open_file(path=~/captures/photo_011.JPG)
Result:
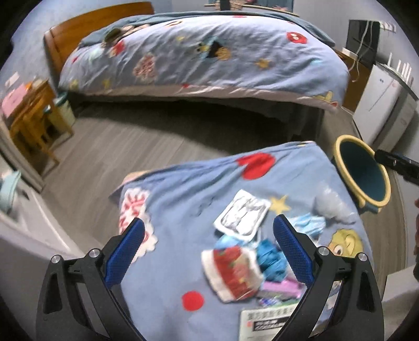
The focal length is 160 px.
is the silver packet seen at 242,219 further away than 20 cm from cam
yes
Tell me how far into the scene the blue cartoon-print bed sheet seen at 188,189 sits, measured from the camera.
30.8 cm
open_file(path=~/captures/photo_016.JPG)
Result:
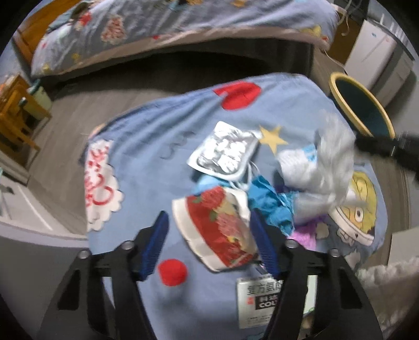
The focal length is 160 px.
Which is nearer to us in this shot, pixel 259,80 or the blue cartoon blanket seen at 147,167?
the blue cartoon blanket seen at 147,167
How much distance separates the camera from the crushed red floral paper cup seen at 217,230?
15.1 cm
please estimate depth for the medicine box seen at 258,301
12.8 cm
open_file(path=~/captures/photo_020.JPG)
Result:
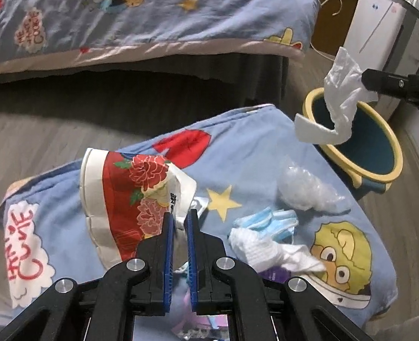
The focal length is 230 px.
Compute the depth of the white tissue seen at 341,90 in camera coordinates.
17.6 cm
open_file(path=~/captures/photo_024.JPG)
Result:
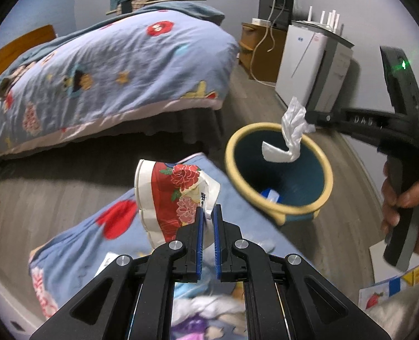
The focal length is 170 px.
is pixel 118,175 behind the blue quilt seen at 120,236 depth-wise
yes
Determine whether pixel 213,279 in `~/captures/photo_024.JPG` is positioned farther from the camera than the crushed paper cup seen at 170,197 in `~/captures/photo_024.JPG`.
yes
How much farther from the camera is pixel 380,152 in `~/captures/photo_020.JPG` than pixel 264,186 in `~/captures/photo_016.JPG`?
29.0 cm
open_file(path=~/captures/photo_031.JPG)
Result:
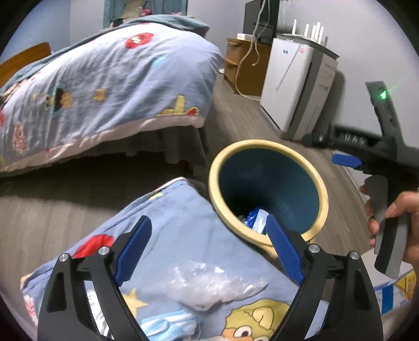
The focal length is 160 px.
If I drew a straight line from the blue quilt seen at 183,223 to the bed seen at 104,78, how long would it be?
38.9 cm
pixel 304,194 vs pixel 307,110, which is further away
pixel 307,110
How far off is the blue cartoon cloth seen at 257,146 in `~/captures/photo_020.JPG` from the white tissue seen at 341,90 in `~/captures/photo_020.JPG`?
20.5 cm
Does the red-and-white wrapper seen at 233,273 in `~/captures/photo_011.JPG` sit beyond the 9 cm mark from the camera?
yes
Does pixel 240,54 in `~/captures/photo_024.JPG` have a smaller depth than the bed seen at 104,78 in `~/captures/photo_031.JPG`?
no
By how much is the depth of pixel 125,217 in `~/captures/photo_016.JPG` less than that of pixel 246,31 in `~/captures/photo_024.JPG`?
93.3 cm
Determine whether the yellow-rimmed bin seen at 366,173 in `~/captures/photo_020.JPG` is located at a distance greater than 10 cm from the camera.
yes
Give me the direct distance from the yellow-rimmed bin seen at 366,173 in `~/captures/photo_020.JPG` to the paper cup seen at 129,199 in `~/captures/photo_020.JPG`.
37.7 cm
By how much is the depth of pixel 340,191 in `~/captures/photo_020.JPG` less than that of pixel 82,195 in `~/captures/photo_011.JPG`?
23.5 cm
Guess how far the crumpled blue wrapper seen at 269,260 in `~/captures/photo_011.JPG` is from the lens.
19.8 cm
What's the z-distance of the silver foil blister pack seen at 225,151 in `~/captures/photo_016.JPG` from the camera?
19.7 cm
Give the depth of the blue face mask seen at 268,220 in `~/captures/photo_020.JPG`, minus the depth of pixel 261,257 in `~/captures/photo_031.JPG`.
4.6 cm
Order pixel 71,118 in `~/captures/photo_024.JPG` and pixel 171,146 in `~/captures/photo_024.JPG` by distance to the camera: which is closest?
pixel 71,118 in `~/captures/photo_024.JPG`
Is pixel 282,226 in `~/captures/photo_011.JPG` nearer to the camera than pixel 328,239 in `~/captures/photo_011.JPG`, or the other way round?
pixel 282,226 in `~/captures/photo_011.JPG`
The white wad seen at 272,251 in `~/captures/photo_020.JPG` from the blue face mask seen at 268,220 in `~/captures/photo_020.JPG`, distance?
5.5 cm
